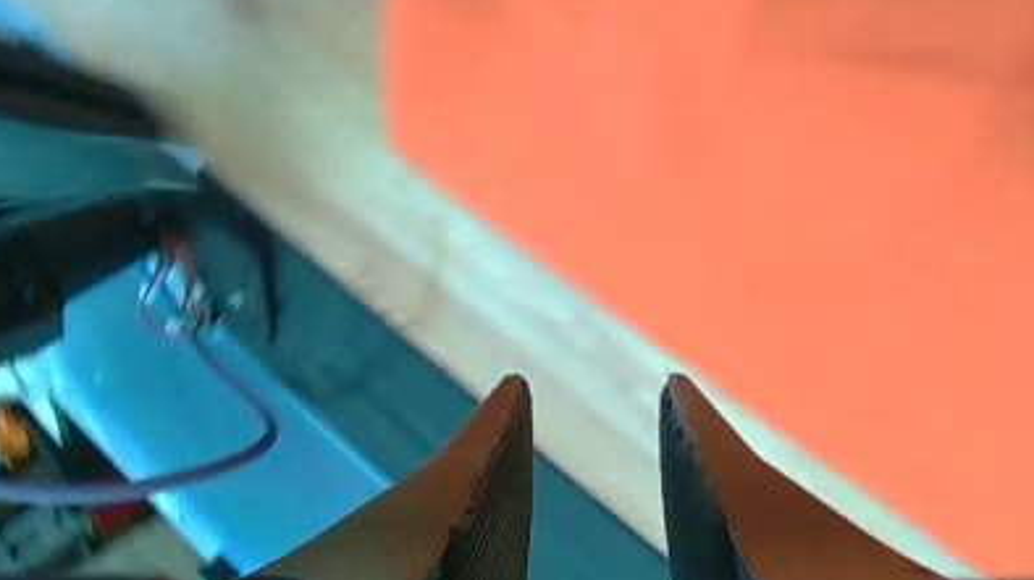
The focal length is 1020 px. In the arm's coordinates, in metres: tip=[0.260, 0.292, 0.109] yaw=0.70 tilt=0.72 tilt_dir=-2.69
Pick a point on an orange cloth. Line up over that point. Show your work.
Orange cloth: pixel (940, 19)
Going straight down, the gripper lands at: (903, 128)
Offset right in the picture ≈ 0.003 m
Offset up in the picture ≈ 0.025 m
Picture right, in the arm's axes = (cos(yaw), sin(yaw)) = (cos(0.70), sin(0.70)) = (0.765, 0.644)
Picture up, in the arm's axes = (-sin(yaw), cos(yaw)) = (-0.644, 0.765)
Move = offset right × picture right + offset up × picture up = 0.003 × (0.765, 0.644) + 0.025 × (-0.644, 0.765) = (-0.014, 0.021) m
New position = tip + move = (0.260, 0.292) + (-0.014, 0.021) = (0.246, 0.313) m
Length of the move = √((-0.014)² + 0.021²) = 0.025 m
Lined up to begin with (within 0.02 m)? 0.025 ≥ 0.02, so no
